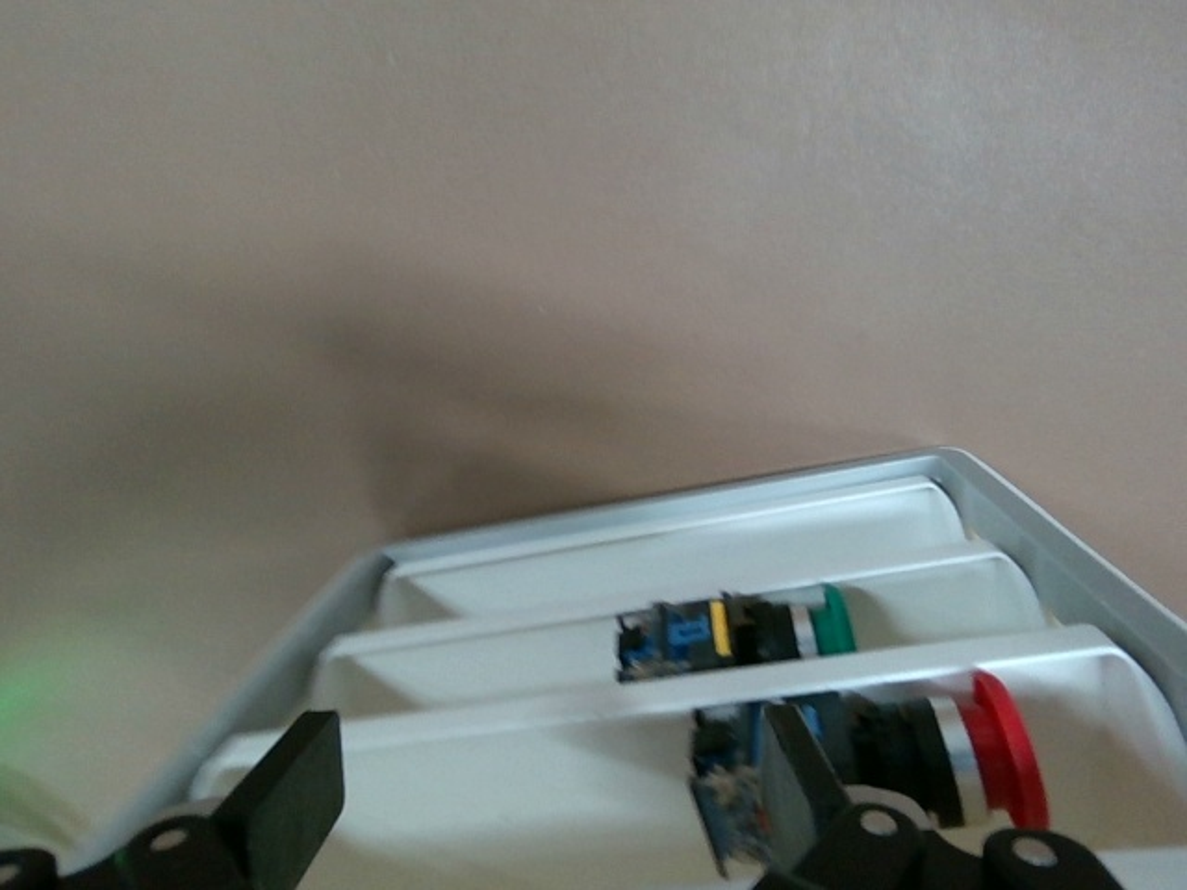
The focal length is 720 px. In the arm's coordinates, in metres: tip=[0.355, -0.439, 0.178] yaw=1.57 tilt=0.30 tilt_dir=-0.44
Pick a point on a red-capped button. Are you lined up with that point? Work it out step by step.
Red-capped button: at (926, 750)
Going straight down, the gripper lands at: (625, 451)
Offset right in the image ~ 0.084 m
Offset up in the image ~ -0.005 m
Image right, in the arm's axes = (cos(yaw), sin(yaw)) = (cos(1.57), sin(1.57)) = (0.001, 1.000)
Image up, in the arm's axes = (-sin(yaw), cos(yaw)) = (-1.000, 0.001)
Move = offset right * image right + offset up * image up = 0.084 * (0.001, 1.000) + (-0.005) * (-1.000, 0.001) = (0.005, 0.084) m
Goal = tip + move = (0.355, -0.439) + (0.005, 0.084) = (0.360, -0.355) m
Length of the move = sqrt(0.005**2 + 0.084**2) = 0.084 m
Lined up (within 0.02 m)? 0.084 >= 0.02, so no
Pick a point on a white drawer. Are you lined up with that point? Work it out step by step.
White drawer: at (557, 742)
Going straight down, the gripper lands at: (625, 451)
Offset right in the image ~ -0.003 m
Offset up in the image ~ -0.023 m
Image right, in the arm's axes = (cos(yaw), sin(yaw)) = (cos(1.57), sin(1.57)) = (0.001, 1.000)
Image up, in the arm's axes = (-sin(yaw), cos(yaw)) = (-1.000, 0.001)
Move = offset right * image right + offset up * image up = -0.003 * (0.001, 1.000) + (-0.023) * (-1.000, 0.001) = (0.023, -0.003) m
Goal = tip + move = (0.355, -0.439) + (0.023, -0.003) = (0.378, -0.442) m
Length of the move = sqrt(0.023**2 + (-0.003)**2) = 0.023 m
Lined up (within 0.02 m)? 0.023 >= 0.02, so no
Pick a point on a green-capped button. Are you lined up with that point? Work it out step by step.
Green-capped button: at (742, 635)
Going straight down, the gripper lands at: (625, 451)
Offset right in the image ~ 0.048 m
Offset up in the image ~ -0.019 m
Image right, in the arm's axes = (cos(yaw), sin(yaw)) = (cos(1.57), sin(1.57)) = (0.001, 1.000)
Image up, in the arm's axes = (-sin(yaw), cos(yaw)) = (-1.000, 0.001)
Move = offset right * image right + offset up * image up = 0.048 * (0.001, 1.000) + (-0.019) * (-1.000, 0.001) = (0.019, 0.048) m
Goal = tip + move = (0.355, -0.439) + (0.019, 0.048) = (0.374, -0.391) m
Length of the move = sqrt(0.019**2 + 0.048**2) = 0.052 m
Lined up (within 0.02 m)? 0.052 >= 0.02, so no
